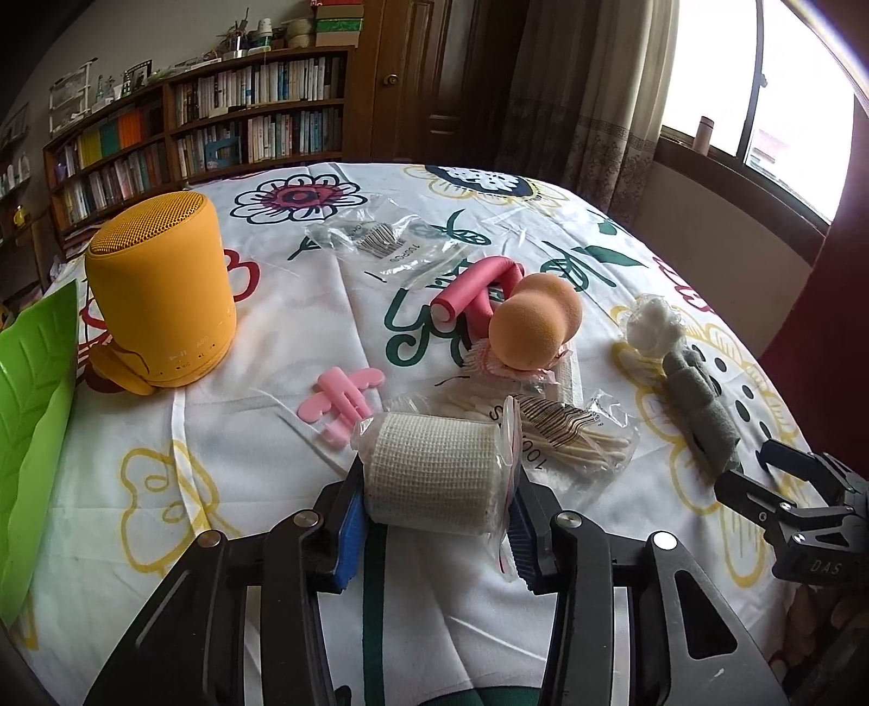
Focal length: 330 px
> Could you tell me the width of the orange gourd-shaped makeup sponge seen at (541, 317)? Reply in plain English.
Width-wise, the orange gourd-shaped makeup sponge seen at (541, 317) comes in at 3.0 cm.
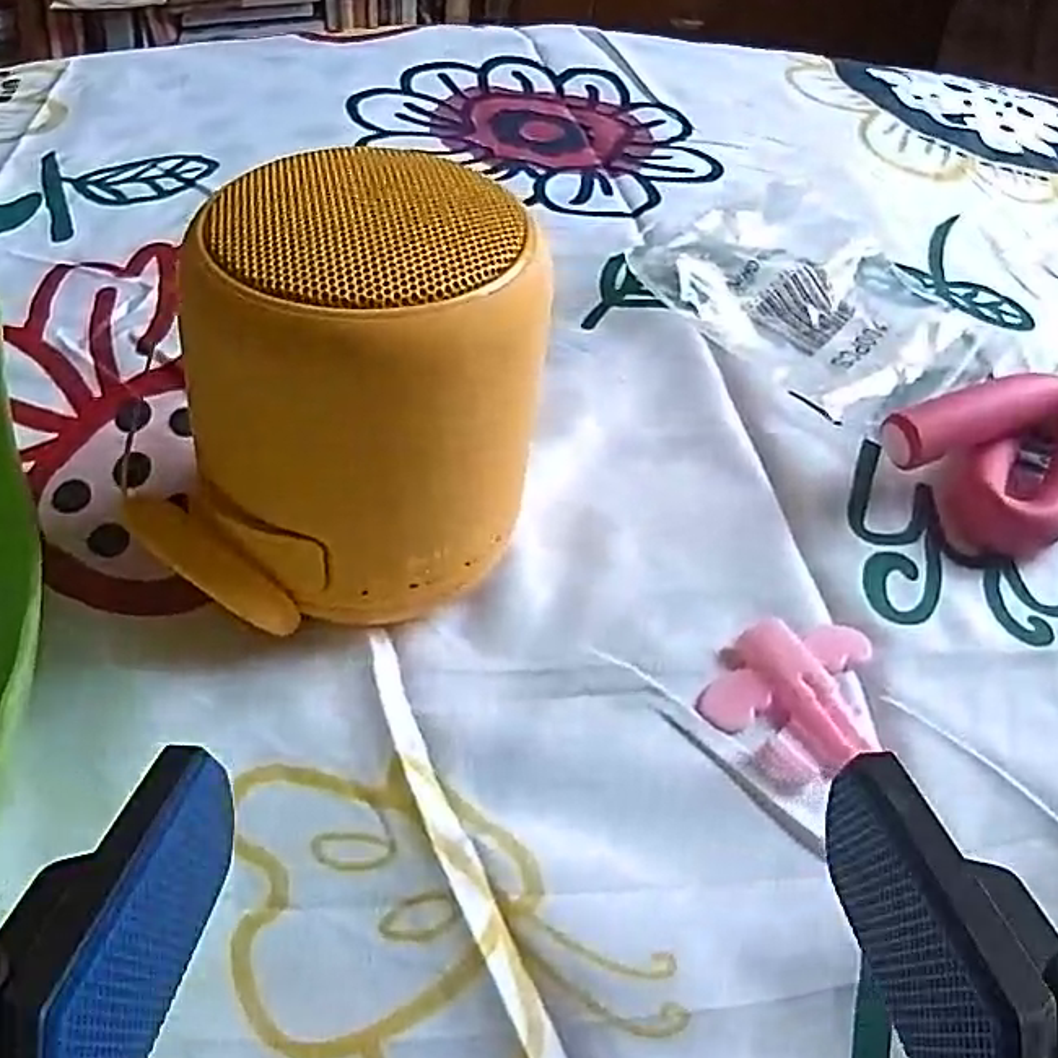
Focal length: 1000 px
> Could you tell me the width of the yellow round speaker? Reply in plain English.
Width-wise, the yellow round speaker comes in at 6.6 cm.
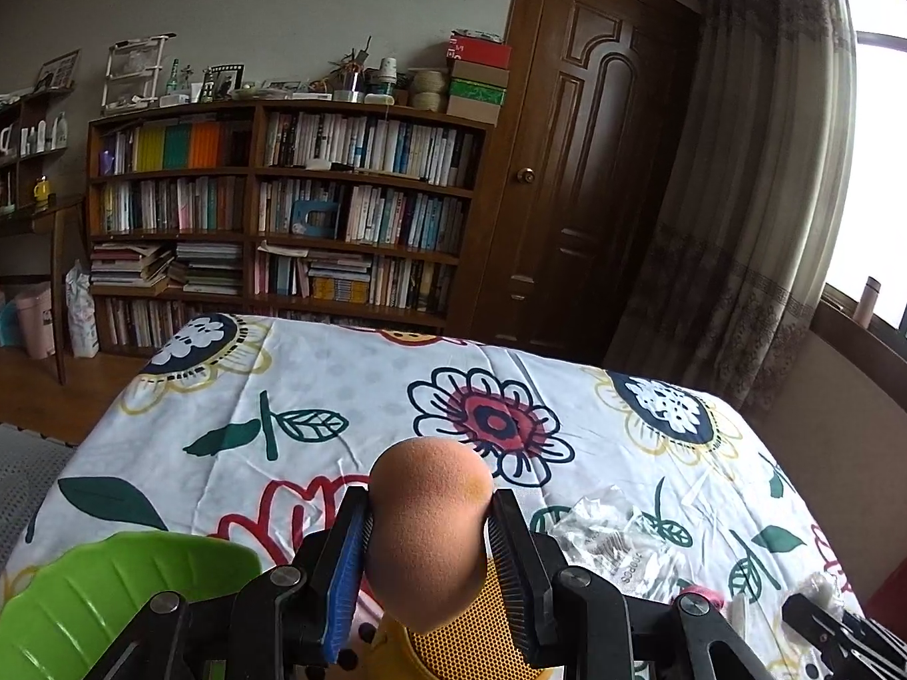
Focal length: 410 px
> Could you tell me the width of the peach makeup sponge? Reply in plain English.
Width-wise, the peach makeup sponge comes in at 2.7 cm.
